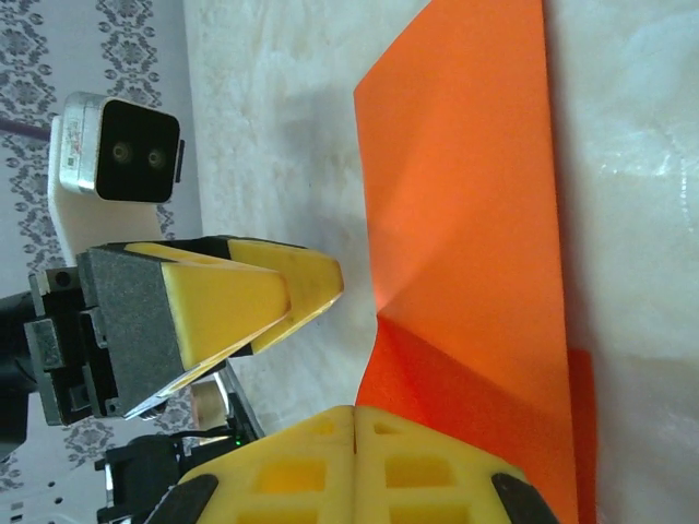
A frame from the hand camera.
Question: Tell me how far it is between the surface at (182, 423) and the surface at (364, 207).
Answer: Around 71.1 centimetres, point to point.

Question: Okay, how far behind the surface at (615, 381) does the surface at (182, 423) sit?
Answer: My estimate is 66.2 centimetres.

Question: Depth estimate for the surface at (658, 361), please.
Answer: Approximately 8.8 centimetres.

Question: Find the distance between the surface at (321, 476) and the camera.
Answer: It's about 6.9 centimetres away.

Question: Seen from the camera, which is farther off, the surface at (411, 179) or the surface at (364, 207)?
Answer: It would be the surface at (364, 207).

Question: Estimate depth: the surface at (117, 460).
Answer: Approximately 41.5 centimetres.

